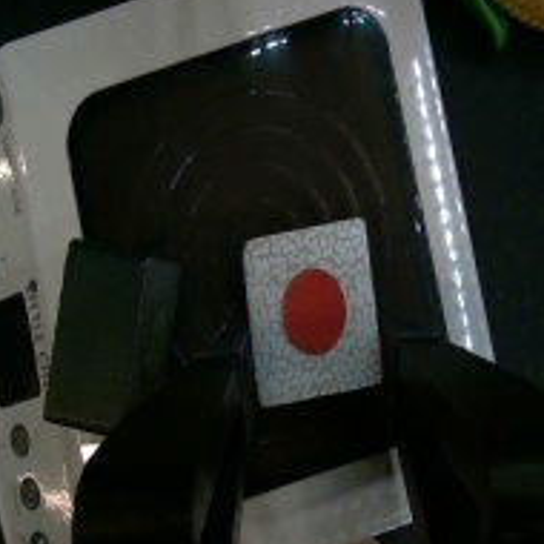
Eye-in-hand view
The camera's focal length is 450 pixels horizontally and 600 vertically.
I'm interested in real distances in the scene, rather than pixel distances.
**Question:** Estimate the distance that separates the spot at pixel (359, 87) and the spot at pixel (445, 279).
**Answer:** 5.9 centimeters

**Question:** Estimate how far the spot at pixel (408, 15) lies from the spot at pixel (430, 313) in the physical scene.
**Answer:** 7.9 centimeters

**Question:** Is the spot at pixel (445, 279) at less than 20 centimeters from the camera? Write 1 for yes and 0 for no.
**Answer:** 1

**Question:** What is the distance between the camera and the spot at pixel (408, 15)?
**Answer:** 15.7 centimeters

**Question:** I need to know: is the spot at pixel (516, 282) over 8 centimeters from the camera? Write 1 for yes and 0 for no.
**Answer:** 1

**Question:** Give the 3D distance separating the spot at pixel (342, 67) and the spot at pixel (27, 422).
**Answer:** 14.1 centimeters

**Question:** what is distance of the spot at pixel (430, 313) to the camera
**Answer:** 15.5 centimeters

